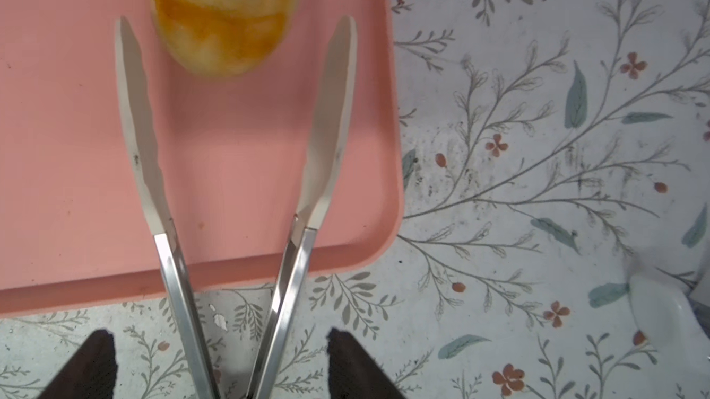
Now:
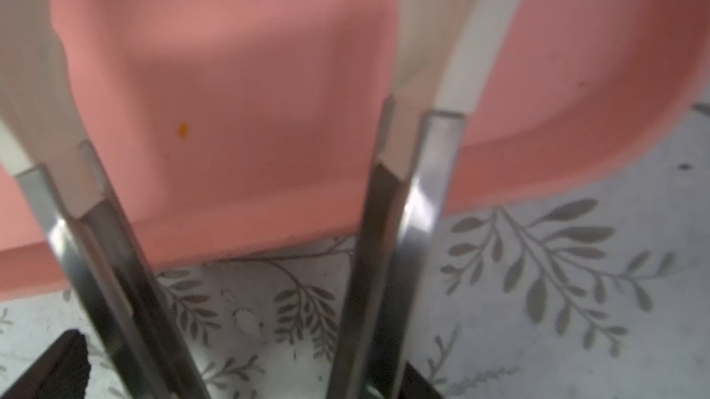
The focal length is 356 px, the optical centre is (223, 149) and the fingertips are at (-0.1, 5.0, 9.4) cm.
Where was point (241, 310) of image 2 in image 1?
[217, 314]
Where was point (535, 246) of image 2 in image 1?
[347, 290]
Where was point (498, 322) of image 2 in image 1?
[330, 323]
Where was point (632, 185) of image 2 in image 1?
[382, 267]
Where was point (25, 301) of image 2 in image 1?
[98, 307]
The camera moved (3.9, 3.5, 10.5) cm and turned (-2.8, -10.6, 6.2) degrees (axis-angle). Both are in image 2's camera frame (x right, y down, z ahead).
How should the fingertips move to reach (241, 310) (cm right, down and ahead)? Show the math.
In image 1: (217, 314)
Lens distortion: small
Corrected for the turn = (217, 314) rotated by (2.8, 10.6, -6.2) degrees = (300, 292)
Disparity in x = 300 − 241 = 59 px
Pixels from centre = 300 − 223 = 77 px
Depth = (focal length × move right − pixels from centre × move ahead) / disparity = (356 × 3.9 − 77 × 10.5) / 59 = (1388.4 − 808.5) / 59 = 579.9 / 59 = 9.8 cm
Right of the camera ≈ 0.5 cm
Down from the camera ≈ 4.2 cm
Offset = (right, down, depth) − fingertips = (0.5, 4.2, 9.8) − (-0.1, 5.0, 9.4) = (0.6, -0.8, 0.4) cm
If I closed now, would that point be between the fingertips? maybe
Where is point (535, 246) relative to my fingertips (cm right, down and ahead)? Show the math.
In image 1: (347, 290)
Lens distortion: small
Corrected for the turn = (347, 290) rotated by (2.8, 10.6, -6.2) degrees = (439, 263)
Disparity in x = 439 − 535 = -96 px
Pixels from centre = 439 − 223 = 216 px
Depth = (focal length × move right − pixels from centre × move ahead) / disparity = (356 × 3.9 − 216 × 10.5) / (-96) = (1388.4 − 2268) / (-96) = -879.6 / (-96) = 9.2 cm
Right of the camera = (x − centre x) × depth / focal length = (535 − 223) × 9.2 / 356 = 8.1 cm
Down from the camera = (y − centre y) × depth / focal length = (246 − 149) × 9.2 / 356 = 2.5 cm
Offset = (right, down, depth) − fingertips = (8.1, 2.5, 9.2) − (-0.1, 5.0, 9.4) = (8.2, -2.5, -0.2) cm
If I closed now, would that point be between the fingertips? no
